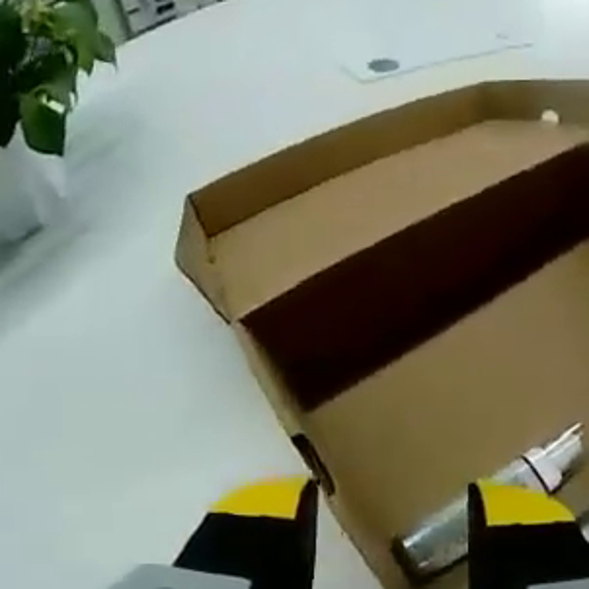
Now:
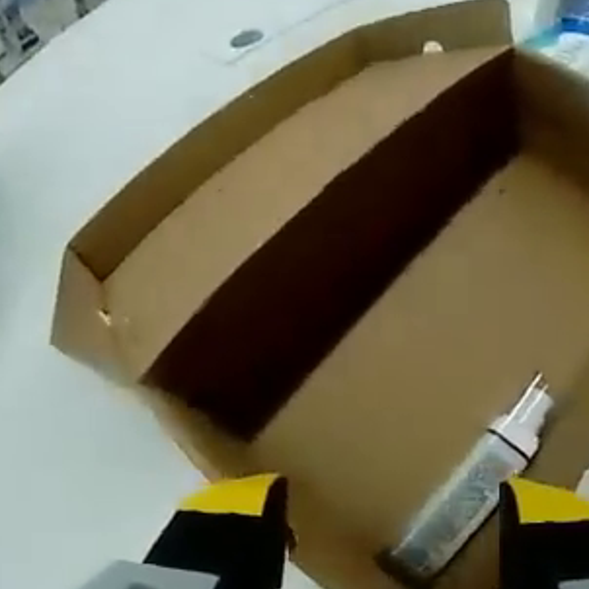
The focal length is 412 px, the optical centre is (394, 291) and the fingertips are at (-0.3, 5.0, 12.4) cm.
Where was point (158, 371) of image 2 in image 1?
[252, 322]
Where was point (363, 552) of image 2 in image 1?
[382, 534]
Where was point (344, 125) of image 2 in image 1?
[459, 166]
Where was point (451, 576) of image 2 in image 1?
[454, 573]
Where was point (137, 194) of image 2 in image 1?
[263, 172]
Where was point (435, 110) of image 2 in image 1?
[538, 173]
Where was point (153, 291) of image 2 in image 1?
[257, 258]
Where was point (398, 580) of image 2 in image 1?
[402, 568]
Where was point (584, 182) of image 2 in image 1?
out of view
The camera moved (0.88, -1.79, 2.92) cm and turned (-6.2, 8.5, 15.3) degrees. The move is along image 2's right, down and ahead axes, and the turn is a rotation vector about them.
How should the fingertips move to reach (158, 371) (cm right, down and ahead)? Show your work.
Match in image 1: (252, 322)
Lens distortion: too large to triangulate
Depth ≈ 14.6 cm
Right of the camera ≈ -9.6 cm
Down from the camera ≈ 3.3 cm
Offset = (right, down, depth) - fingertips = (-9.6, 3.3, 14.6) - (-0.3, 5.0, 12.4) = (-9.3, -1.7, 2.2) cm
Between the fingers? no
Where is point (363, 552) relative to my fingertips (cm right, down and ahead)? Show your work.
Match in image 1: (382, 534)
Lens distortion: too large to triangulate
Depth ≈ 17.4 cm
Right of the camera ≈ -1.5 cm
Down from the camera ≈ 12.9 cm
Offset = (right, down, depth) - fingertips = (-1.5, 12.9, 17.4) - (-0.3, 5.0, 12.4) = (-1.2, 7.9, 5.0) cm
Between the fingers? no
